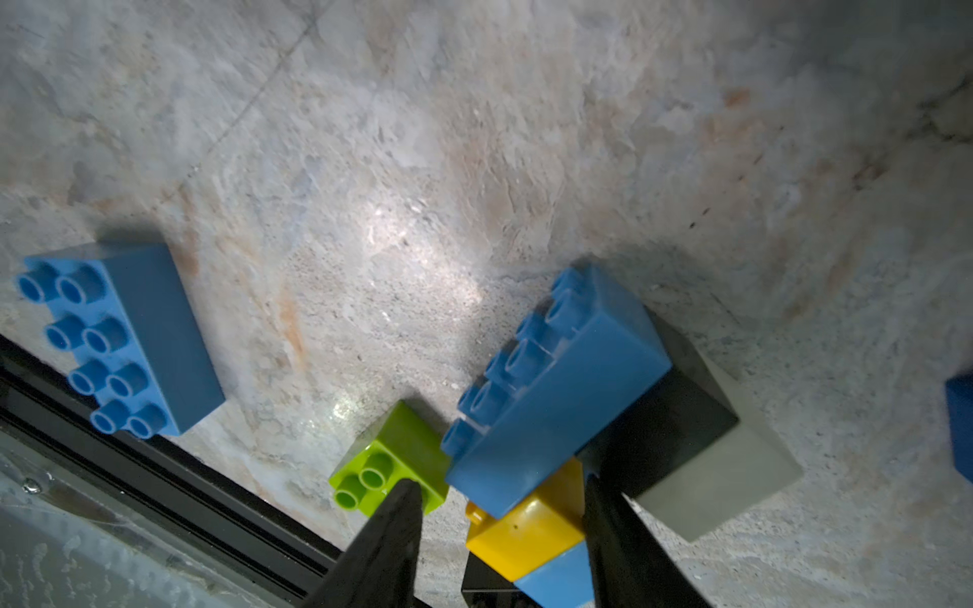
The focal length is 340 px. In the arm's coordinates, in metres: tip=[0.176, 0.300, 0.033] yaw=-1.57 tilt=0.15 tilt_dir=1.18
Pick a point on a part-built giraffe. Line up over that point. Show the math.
Part-built giraffe: at (557, 400)
Going straight down, the gripper lands at: (500, 479)
Error right in the image ≈ 0.014 m
Error up in the image ≈ 0.029 m
Image right, in the arm's axes = (cos(yaw), sin(yaw)) = (cos(-1.57), sin(-1.57)) = (0.001, -1.000)
Image up, in the arm's axes = (-sin(yaw), cos(yaw)) = (1.000, 0.001)
Move = error right × image right + error up × image up = 0.014 × (0.001, -1.000) + 0.029 × (1.000, 0.001) = (0.029, -0.014) m
Target = tip + move = (0.176, 0.300) + (0.029, -0.014) = (0.205, 0.286) m
Length of the move = √(0.029² + (-0.014)²) = 0.032 m
Lined up already (within 0.02 m)? 0.032 ≥ 0.02, so no
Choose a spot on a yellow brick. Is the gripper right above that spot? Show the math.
Yellow brick: at (526, 526)
Going straight down, the gripper lands at: (500, 479)
Error right in the image ≈ 0.008 m
Error up in the image ≈ -0.015 m
Image right, in the arm's axes = (cos(yaw), sin(yaw)) = (cos(-1.57), sin(-1.57)) = (0.001, -1.000)
Image up, in the arm's axes = (-sin(yaw), cos(yaw)) = (1.000, 0.001)
Move = error right × image right + error up × image up = 0.008 × (0.001, -1.000) + (-0.015) × (1.000, 0.001) = (-0.015, -0.008) m
Target = tip + move = (0.176, 0.300) + (-0.015, -0.008) = (0.161, 0.292) m
Length of the move = √((-0.015)² + (-0.008)²) = 0.017 m
Lined up (within 0.02 m)? 0.017 < 0.02, so yes
